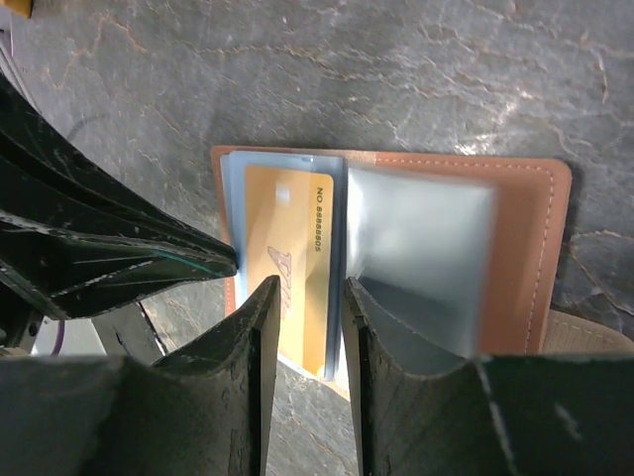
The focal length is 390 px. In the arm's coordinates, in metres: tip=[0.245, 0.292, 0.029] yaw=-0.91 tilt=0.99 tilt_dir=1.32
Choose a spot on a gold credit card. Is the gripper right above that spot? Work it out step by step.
Gold credit card: pixel (289, 202)
Where the gripper would land: (322, 281)
Gap right in the picture ~ -0.016 m
Gap up in the picture ~ 0.030 m
Picture right, in the arm's axes = (cos(yaw), sin(yaw)) = (cos(-0.91), sin(-0.91)) = (0.614, -0.790)
Picture up, in the arm's axes = (-sin(yaw), cos(yaw)) = (0.790, 0.614)
Move = gap right * picture right + gap up * picture up = -0.016 * (0.614, -0.790) + 0.030 * (0.790, 0.614) = (0.014, 0.031) m
New position = tip + move = (0.245, 0.292) + (0.014, 0.031) = (0.259, 0.323) m
Distance to move = sqrt(0.014**2 + 0.031**2) = 0.034 m
Lined up (within 0.02 m)? 0.034 >= 0.02, so no
